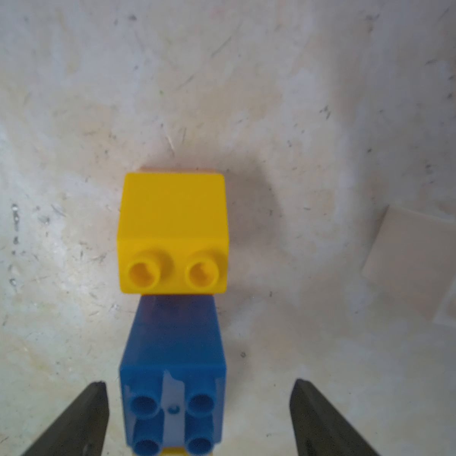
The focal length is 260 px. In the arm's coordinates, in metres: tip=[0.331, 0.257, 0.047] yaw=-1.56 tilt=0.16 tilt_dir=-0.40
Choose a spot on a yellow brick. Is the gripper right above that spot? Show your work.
Yellow brick: at (172, 225)
Spot straight below the gripper: (203, 384)
Error right in the picture ≈ -0.009 m
Error up in the picture ≈ 0.058 m
Picture right, in the arm's axes = (cos(yaw), sin(yaw)) = (cos(-1.56), sin(-1.56)) = (0.011, -1.000)
Picture up, in the arm's axes = (-sin(yaw), cos(yaw)) = (1.000, 0.011)
Move = error right × picture right + error up × picture up = -0.009 × (0.011, -1.000) + 0.058 × (1.000, 0.011) = (0.058, 0.010) m
Target = tip + move = (0.331, 0.257) + (0.058, 0.010) = (0.389, 0.267) m
Distance to move = √(0.058² + 0.010²) = 0.059 m
Lined up (within 0.02 m)? 0.059 ≥ 0.02, so no
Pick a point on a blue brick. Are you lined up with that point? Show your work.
Blue brick: at (172, 363)
Spot straight below the gripper: (203, 384)
Error right in the picture ≈ -0.010 m
Error up in the picture ≈ 0.023 m
Picture right, in the arm's axes = (cos(yaw), sin(yaw)) = (cos(-1.56), sin(-1.56)) = (0.011, -1.000)
Picture up, in the arm's axes = (-sin(yaw), cos(yaw)) = (1.000, 0.011)
Move = error right × picture right + error up × picture up = -0.010 × (0.011, -1.000) + 0.023 × (1.000, 0.011) = (0.023, 0.010) m
Target = tip + move = (0.331, 0.257) + (0.023, 0.010) = (0.354, 0.267) m
Distance to move = √(0.023² + 0.010²) = 0.025 m
Lined up (within 0.02 m)? 0.025 ≥ 0.02, so no
